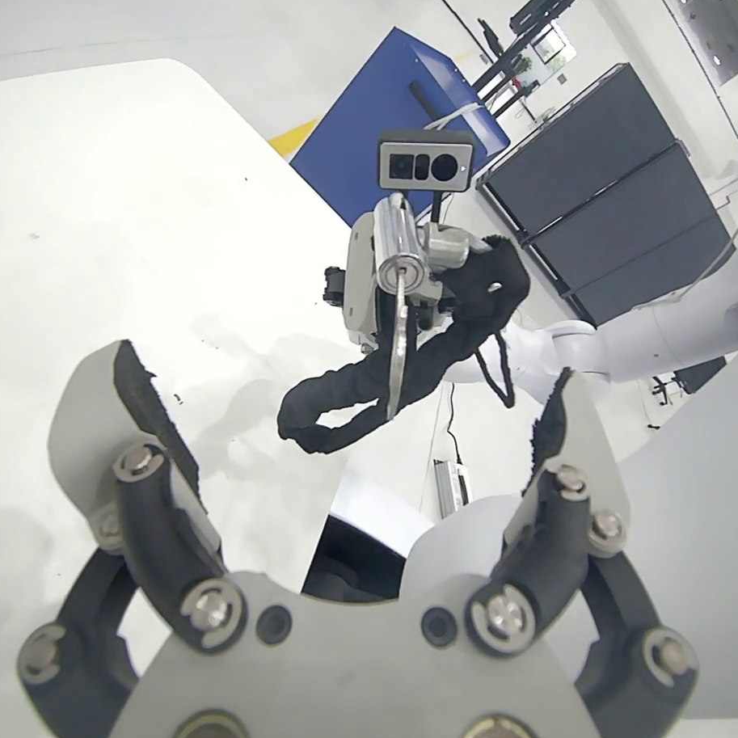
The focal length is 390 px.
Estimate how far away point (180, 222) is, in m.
0.489
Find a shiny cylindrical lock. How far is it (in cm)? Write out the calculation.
Location: (398, 250)
Endpoints: (374, 245), (419, 241)
Span in pixels = √((419 - 374)² + (245 - 241)²) = 45 px
Physical span ≈ 1.8 cm
Depth = focal length · physical span / span in pixels = 390 · 1.8 / 45 = 15.6 cm
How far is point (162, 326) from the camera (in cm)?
41.0
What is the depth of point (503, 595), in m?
0.059
